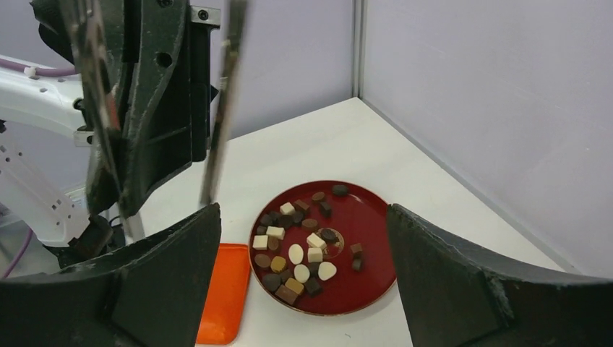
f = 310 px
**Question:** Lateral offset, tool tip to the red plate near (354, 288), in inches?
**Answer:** 3.5 inches right or so.

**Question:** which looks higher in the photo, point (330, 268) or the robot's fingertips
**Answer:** In the photo, the robot's fingertips appear higher than point (330, 268).

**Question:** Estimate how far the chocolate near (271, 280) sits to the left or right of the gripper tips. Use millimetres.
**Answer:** That's 58 millimetres left.

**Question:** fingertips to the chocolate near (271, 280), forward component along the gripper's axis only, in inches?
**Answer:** Looks like 4.9 inches.

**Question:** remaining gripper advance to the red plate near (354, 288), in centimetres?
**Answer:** Around 10.9 centimetres forward.

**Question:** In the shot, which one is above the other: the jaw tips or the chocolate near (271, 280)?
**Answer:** In the shot, the jaw tips are above the chocolate near (271, 280).

